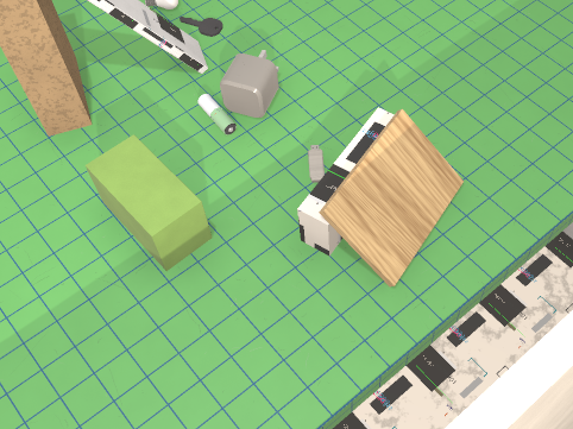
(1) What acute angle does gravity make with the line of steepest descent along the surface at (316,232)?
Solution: Roughly 0°.
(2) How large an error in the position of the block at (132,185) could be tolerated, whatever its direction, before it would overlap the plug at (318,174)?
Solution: Roughly 10.7 centimetres.
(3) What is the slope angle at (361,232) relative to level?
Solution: Roughly 40°.
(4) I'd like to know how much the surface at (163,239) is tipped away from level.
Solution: Roughly 90°.
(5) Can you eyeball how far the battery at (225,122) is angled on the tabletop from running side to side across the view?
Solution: Roughly 55°.
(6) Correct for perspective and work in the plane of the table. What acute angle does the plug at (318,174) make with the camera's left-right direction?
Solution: Roughly 88°.
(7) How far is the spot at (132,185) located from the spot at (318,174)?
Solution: Roughly 17.0 centimetres.
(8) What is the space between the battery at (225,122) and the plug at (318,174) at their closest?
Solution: Roughly 7.7 centimetres.
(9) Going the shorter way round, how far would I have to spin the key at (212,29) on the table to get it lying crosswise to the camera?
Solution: Roughly 25°.
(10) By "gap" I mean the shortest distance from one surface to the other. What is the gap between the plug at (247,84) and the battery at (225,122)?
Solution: Roughly 0.5 centimetres.
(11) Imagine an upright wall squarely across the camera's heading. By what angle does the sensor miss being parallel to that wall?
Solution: Roughly 56°.
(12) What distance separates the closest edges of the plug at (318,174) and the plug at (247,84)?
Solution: Roughly 5.9 centimetres.
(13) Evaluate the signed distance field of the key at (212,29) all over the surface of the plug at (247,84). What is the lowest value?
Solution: Roughly 7.1 centimetres.
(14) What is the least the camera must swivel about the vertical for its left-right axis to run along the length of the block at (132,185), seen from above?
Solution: Roughly 49°.
